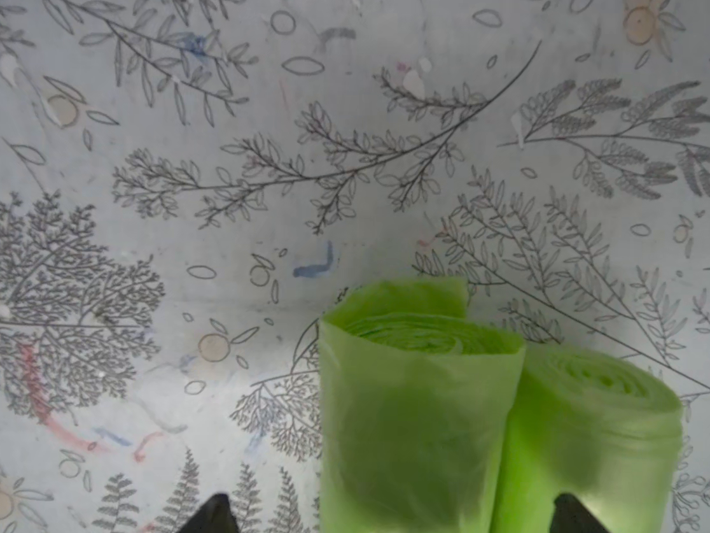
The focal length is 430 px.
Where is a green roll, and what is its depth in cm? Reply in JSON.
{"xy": [420, 375], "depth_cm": 9.6}
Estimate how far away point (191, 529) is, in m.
0.081
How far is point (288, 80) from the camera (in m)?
0.123
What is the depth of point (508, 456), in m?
0.125
